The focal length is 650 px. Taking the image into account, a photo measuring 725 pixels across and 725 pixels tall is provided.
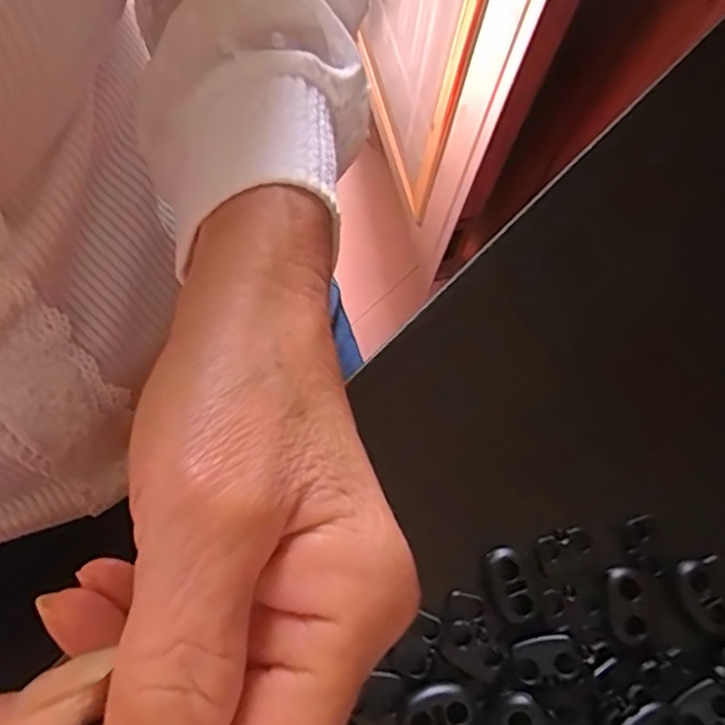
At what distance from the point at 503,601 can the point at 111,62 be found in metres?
0.239

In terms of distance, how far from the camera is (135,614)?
11.1 centimetres

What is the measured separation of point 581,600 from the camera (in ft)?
0.627

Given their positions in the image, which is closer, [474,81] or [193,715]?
[193,715]

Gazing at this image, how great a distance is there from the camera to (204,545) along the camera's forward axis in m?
0.112

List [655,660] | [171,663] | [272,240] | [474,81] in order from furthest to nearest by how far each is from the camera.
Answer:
[474,81], [655,660], [272,240], [171,663]

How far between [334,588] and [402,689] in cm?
7.7

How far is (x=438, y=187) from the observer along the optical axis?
72.2 centimetres

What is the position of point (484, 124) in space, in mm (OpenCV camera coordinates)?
(105, -205, 559)

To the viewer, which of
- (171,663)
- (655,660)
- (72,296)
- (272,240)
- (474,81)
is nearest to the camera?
(171,663)

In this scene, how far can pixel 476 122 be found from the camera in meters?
0.587

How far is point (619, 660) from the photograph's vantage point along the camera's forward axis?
0.600 ft

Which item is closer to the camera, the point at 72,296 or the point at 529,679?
the point at 529,679

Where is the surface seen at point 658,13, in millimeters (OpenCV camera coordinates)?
(204, -240, 447)

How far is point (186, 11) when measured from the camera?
20.0 centimetres

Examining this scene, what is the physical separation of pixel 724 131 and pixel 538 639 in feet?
0.927

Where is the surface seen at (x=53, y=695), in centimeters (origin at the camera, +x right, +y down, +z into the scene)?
(-5.7, 6.1, 11.9)

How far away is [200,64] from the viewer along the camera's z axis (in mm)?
198

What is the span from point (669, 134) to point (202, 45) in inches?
11.50

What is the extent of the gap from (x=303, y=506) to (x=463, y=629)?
8.6cm

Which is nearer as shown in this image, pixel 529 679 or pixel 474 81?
pixel 529 679

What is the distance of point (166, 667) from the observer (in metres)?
0.109

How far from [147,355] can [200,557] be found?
19.5 centimetres
